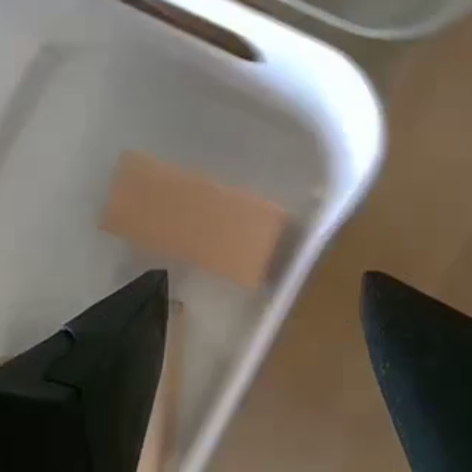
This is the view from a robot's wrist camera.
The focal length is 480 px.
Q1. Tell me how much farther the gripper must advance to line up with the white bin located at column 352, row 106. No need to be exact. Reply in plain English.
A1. To be level with the white bin located at column 352, row 106, the gripper must still advance 1 inch.

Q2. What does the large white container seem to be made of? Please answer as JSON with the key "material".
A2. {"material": "plastic"}

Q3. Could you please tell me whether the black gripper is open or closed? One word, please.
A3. Open

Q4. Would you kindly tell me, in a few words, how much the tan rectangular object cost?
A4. Can't tell its price from the photo.

